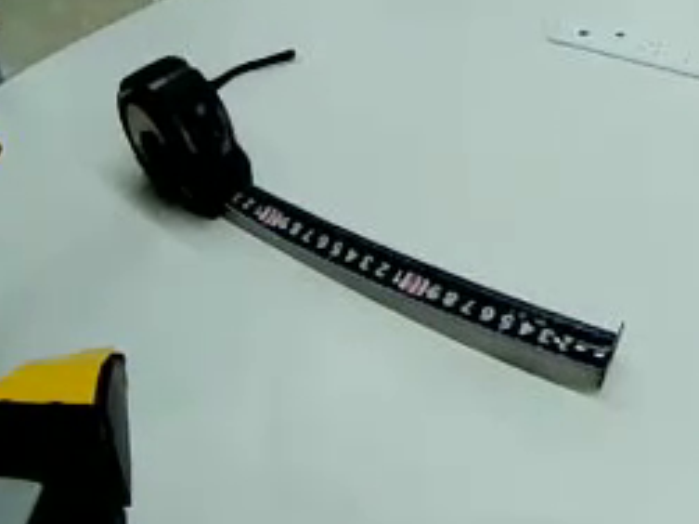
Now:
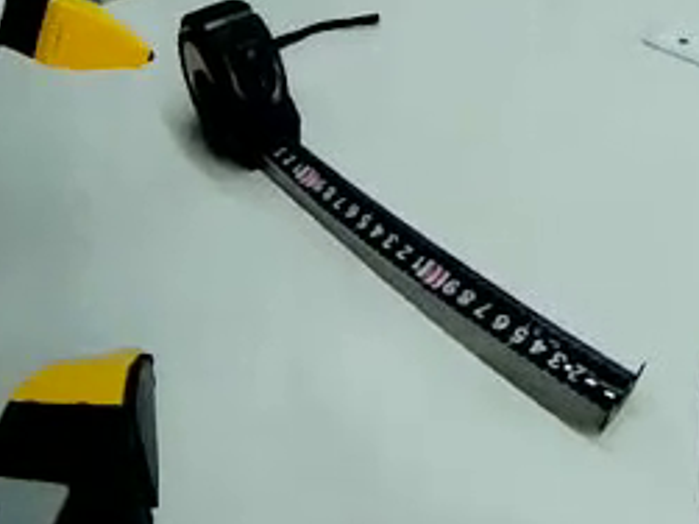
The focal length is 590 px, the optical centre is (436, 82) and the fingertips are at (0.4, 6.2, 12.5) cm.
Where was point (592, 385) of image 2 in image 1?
[582, 350]
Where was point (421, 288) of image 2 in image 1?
[407, 298]
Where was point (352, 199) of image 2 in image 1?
[320, 230]
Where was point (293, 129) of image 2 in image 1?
[245, 174]
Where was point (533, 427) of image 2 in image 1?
[536, 397]
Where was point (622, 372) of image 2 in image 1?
[604, 333]
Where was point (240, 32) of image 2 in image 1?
[185, 88]
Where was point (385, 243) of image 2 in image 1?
[362, 265]
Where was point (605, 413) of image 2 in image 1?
[600, 371]
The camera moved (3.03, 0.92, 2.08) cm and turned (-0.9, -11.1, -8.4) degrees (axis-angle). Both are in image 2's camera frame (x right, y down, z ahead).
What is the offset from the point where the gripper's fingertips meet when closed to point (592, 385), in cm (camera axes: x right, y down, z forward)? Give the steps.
Match in image 1: (582, 350)
Lens distortion: too large to triangulate
Depth by eye ≈ 19.7 cm
Right of the camera ≈ 5.9 cm
Down from the camera ≈ 11.5 cm
From the fingertips = (right, down, depth) − fingertips = (5.9, 11.5, 19.7) − (0.4, 6.2, 12.5) = (5.5, 5.3, 7.2) cm
Would closing now pinch that exact spot? no
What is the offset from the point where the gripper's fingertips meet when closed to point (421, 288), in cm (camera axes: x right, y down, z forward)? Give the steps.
Match in image 1: (407, 298)
Lens distortion: small
Corrected for the turn = (407, 298) rotated by (0.9, 11.1, 8.4) degrees = (491, 290)
Disparity in x = 491 − 421 = 70 px
Pixels from centre = 491 − 436 = 55 px
Depth = (focal length × move right − pixels from centre × move ahead) / disparity = (590 × 3.03 − 55 × 2.08) / 70 = (1787.7 − 114.4) / 70 = 1673.3 / 70 = 23.9 cm
Right of the camera ≈ -0.6 cm
Down from the camera ≈ 8.7 cm
From the fingertips = (right, down, depth) − fingertips = (-0.6, 8.7, 23.9) − (0.4, 6.2, 12.5) = (-1.0, 2.5, 11.4) cm
Would closing now pinch that exact spot? no
